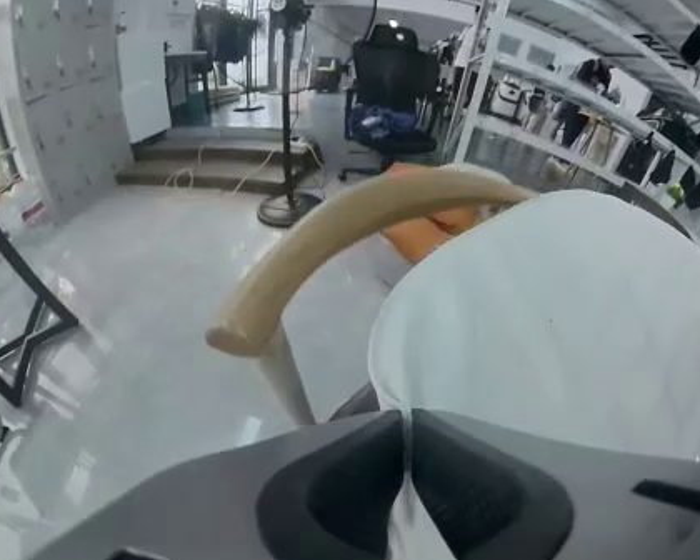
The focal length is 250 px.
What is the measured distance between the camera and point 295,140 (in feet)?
6.724

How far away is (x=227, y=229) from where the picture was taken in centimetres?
151.0

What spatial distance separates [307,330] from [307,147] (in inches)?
63.70

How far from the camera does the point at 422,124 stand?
1681 millimetres

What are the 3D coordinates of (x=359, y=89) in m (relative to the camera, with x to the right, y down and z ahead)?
(0.016, -1.367, 1.579)

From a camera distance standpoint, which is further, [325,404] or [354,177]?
[354,177]

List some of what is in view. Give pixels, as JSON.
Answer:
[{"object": "cushion", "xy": [574, 314]}]

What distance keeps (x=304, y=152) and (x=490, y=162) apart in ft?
5.406

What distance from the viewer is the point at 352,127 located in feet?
4.969

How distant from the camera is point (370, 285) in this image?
1.196 metres

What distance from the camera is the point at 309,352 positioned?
3.131 ft

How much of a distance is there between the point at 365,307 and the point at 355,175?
1.348m

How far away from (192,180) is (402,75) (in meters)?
1.795

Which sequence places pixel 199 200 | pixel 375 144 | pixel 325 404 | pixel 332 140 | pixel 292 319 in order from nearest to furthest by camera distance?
pixel 325 404 < pixel 292 319 < pixel 375 144 < pixel 199 200 < pixel 332 140

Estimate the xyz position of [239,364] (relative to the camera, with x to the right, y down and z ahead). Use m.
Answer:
(-0.421, 0.310, 0.915)

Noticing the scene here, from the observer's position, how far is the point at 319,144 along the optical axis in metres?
2.161

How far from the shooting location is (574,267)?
149mm

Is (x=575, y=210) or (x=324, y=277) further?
(x=324, y=277)
